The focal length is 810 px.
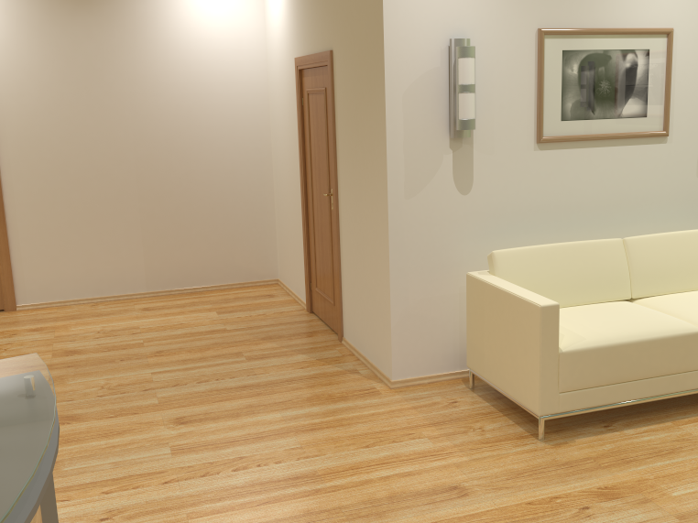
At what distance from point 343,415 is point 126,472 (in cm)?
125

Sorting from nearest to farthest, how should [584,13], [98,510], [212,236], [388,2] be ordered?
[98,510] < [388,2] < [584,13] < [212,236]

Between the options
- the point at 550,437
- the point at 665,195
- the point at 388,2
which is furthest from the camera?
the point at 665,195

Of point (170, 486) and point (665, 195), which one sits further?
point (665, 195)

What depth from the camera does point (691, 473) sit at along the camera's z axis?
3.83m

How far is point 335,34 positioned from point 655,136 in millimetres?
2253

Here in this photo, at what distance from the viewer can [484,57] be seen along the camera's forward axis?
16.0 ft

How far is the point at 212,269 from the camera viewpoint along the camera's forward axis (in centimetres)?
787

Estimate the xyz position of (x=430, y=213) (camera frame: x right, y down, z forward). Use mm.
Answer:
(503, -292, 4966)

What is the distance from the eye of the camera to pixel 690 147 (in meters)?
5.46

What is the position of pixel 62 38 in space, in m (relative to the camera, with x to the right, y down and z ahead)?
(-2.47, -1.92, 7.11)

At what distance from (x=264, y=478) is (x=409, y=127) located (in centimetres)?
218

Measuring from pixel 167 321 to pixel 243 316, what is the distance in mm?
632

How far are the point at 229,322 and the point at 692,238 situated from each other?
11.9 ft

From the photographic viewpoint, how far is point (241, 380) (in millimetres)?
5350

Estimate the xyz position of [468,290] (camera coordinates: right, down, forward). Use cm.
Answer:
(72, 18, 489)

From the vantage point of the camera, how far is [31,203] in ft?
23.9

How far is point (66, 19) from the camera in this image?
7.09 m

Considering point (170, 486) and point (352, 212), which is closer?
point (170, 486)

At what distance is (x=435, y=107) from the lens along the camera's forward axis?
4847 millimetres

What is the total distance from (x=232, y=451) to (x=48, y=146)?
4102 millimetres

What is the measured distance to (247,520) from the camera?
11.7ft

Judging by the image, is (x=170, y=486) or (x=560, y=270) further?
(x=560, y=270)
